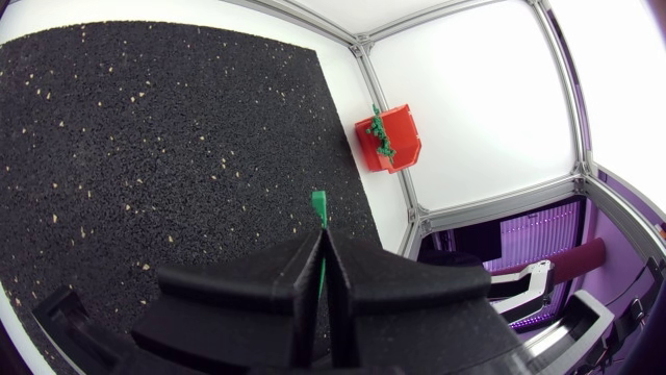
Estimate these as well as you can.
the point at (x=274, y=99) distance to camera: 338 mm
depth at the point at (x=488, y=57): 593 mm
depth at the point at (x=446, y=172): 783 mm
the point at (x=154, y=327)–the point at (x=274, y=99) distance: 342 mm
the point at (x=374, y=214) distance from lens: 578 mm
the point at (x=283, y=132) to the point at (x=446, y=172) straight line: 681 mm
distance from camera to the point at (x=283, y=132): 339 mm
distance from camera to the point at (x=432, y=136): 776 mm
